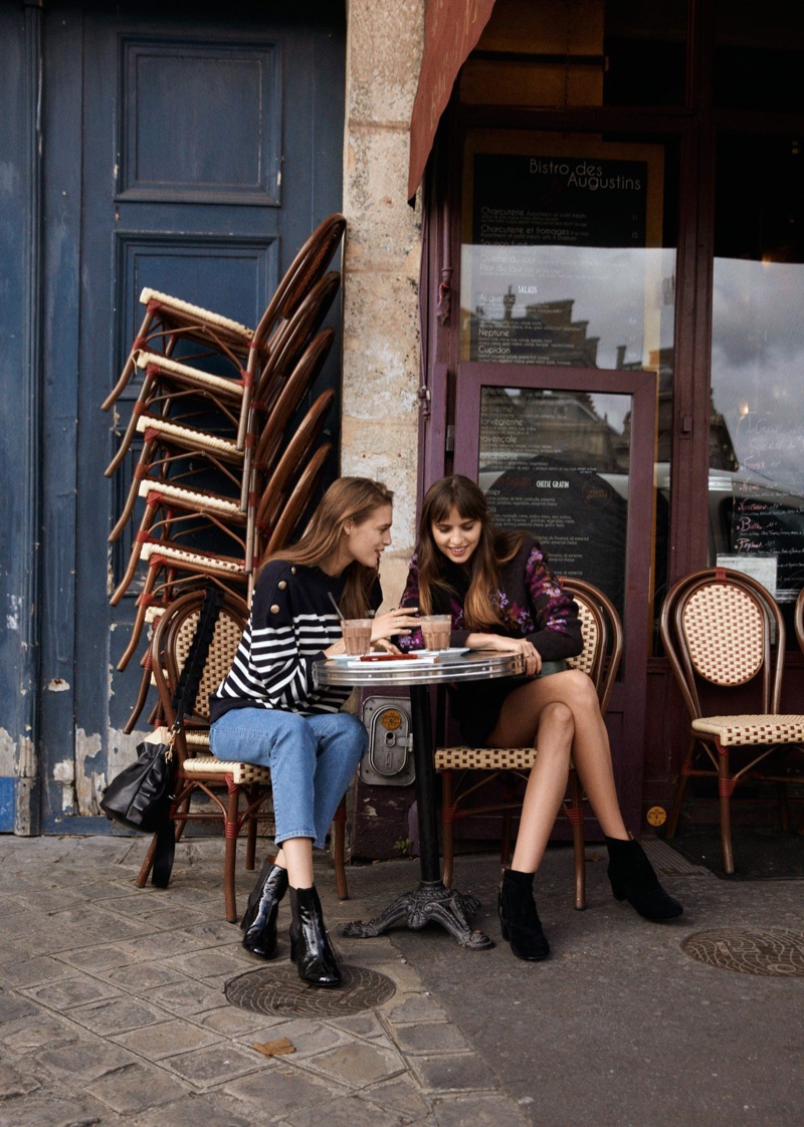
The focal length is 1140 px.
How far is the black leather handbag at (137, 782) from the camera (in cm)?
381.1
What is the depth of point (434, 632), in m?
3.369
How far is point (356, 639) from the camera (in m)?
3.318
